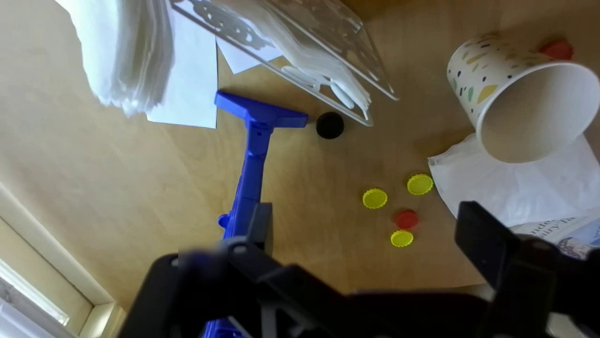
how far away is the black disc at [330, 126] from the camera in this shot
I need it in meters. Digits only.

0.385

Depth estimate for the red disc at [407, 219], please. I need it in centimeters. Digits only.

48.5

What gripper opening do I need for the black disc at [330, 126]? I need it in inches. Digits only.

1.3

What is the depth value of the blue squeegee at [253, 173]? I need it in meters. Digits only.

0.296

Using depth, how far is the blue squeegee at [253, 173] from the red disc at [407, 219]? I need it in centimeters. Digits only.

27.5

